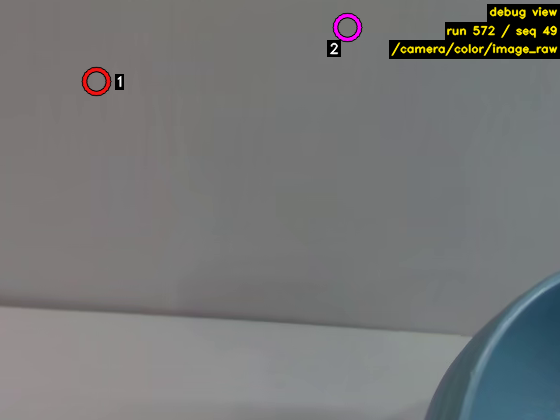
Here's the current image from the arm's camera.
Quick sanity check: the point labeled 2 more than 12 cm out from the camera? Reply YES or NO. YES.
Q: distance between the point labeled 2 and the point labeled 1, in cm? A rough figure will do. Approx. 11 cm.
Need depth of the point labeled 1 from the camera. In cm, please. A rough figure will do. Approx. 26 cm.
